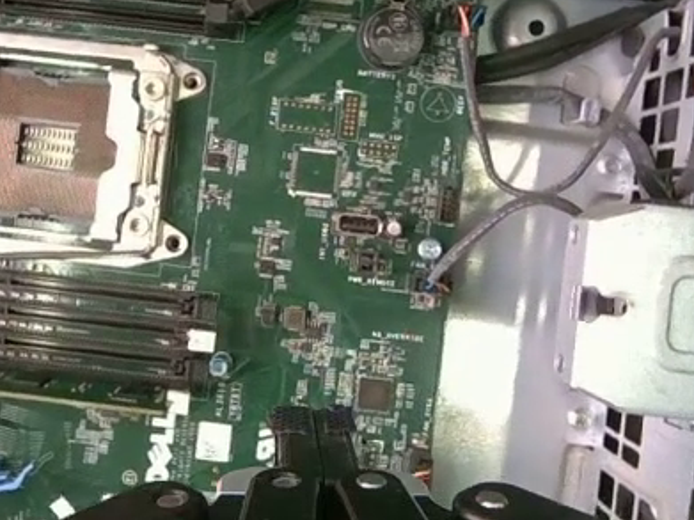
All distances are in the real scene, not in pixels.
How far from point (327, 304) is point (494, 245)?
68 mm

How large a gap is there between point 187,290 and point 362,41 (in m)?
0.104

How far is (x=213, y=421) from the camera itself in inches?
9.56

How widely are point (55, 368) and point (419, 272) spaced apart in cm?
13.0

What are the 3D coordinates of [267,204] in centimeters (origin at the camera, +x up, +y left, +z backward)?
(1.9, 2.8, -24.0)

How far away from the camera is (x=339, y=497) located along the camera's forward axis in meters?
0.109

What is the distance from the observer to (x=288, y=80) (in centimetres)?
23.9

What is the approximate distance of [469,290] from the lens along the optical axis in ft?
0.873

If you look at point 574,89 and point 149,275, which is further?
point 574,89

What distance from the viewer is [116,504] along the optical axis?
0.098 metres

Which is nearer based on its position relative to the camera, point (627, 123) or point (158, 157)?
point (158, 157)

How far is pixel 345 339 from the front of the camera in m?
0.246

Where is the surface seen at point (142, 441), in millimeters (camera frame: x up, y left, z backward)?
(-63, 71, -240)

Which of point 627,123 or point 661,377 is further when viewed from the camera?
point 627,123

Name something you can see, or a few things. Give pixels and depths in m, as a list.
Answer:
- empty CPU socket [45, 146]: 0.229 m
- green motherboard [309, 162]: 0.241 m

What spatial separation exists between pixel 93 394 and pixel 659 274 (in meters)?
0.170

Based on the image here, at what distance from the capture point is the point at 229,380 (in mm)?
243

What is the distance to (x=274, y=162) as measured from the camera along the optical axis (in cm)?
24.0
